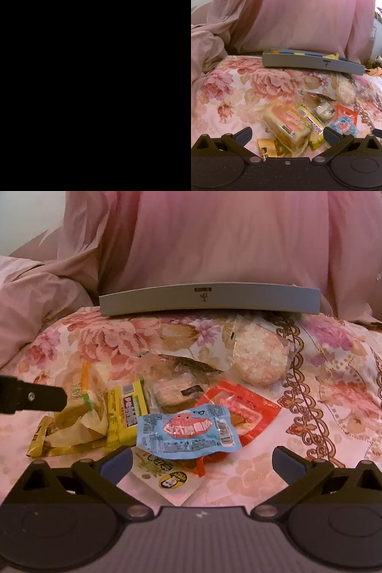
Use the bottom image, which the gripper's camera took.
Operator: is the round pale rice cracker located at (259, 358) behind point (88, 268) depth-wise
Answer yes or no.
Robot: No.
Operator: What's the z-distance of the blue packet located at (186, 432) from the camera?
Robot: Maybe 18.7cm.
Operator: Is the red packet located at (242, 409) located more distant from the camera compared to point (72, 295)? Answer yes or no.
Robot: No.
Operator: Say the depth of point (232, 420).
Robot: Around 21.9cm.
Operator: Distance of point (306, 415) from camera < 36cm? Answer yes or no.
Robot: Yes.
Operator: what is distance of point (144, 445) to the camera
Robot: Depth: 17.6cm.
